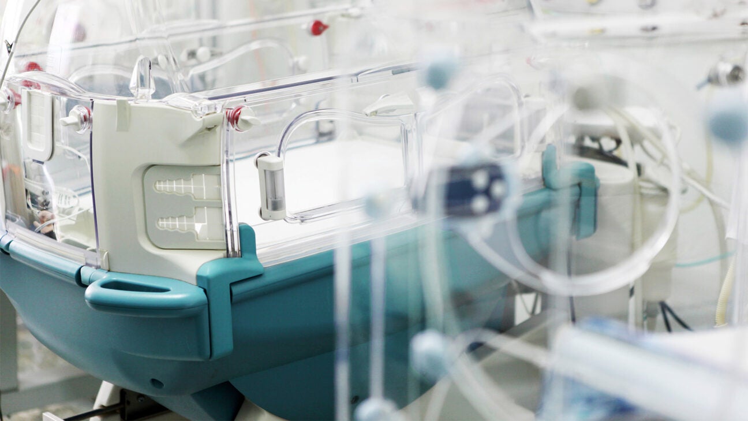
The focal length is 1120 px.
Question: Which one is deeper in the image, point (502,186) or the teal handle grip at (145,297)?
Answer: teal handle grip at (145,297)

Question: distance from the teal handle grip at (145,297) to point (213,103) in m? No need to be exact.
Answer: 0.26

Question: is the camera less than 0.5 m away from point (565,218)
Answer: Nope.

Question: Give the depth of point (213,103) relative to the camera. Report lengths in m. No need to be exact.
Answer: 1.42

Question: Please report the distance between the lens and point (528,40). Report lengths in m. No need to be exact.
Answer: 1.11

